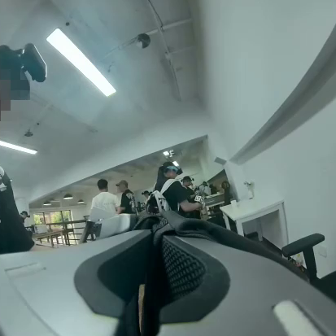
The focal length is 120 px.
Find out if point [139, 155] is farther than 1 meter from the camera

yes

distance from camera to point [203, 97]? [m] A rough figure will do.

2.4

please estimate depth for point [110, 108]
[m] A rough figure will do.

2.4

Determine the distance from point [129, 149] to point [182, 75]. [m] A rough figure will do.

1.9

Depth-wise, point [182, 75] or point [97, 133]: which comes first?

point [182, 75]

